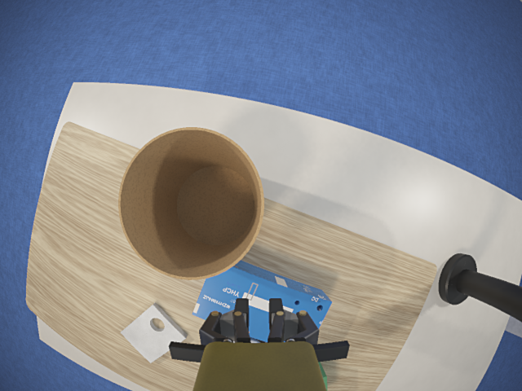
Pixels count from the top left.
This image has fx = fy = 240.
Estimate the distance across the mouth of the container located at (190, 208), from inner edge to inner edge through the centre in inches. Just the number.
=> 4.2
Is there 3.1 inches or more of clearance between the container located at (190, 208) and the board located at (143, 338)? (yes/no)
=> yes
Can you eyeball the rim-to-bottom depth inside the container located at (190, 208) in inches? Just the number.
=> 5.2
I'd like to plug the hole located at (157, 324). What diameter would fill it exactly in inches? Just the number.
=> 0.9
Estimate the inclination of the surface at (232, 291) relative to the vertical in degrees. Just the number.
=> 90
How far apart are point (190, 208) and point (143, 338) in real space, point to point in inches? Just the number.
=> 8.2
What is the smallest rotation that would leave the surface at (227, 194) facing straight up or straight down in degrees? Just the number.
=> 0
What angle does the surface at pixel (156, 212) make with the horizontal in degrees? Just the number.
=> 88
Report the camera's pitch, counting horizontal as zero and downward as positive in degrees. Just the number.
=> 86
